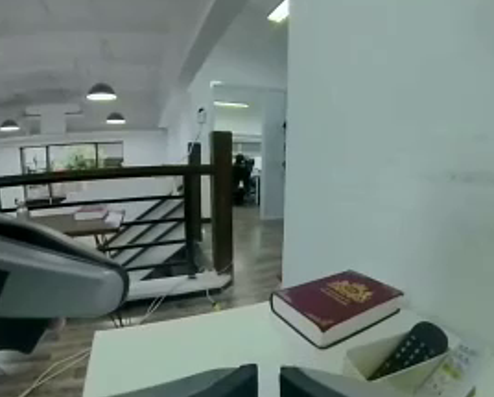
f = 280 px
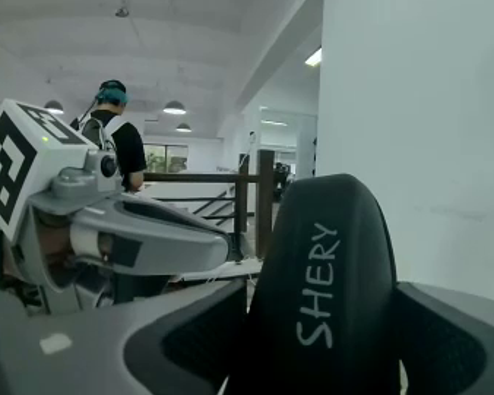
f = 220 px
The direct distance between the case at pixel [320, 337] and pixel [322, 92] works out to 1.05m.
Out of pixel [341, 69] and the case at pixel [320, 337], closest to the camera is the case at pixel [320, 337].
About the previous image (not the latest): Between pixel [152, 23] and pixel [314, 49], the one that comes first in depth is pixel [314, 49].
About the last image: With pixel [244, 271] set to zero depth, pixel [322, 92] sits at -1.18m.
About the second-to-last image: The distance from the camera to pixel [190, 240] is 2.12m.
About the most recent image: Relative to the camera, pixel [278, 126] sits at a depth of 4.42m.
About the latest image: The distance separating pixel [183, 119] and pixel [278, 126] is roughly 2.44m.
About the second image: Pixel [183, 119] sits 5.37m from the camera.
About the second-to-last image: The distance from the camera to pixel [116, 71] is 4.93m.
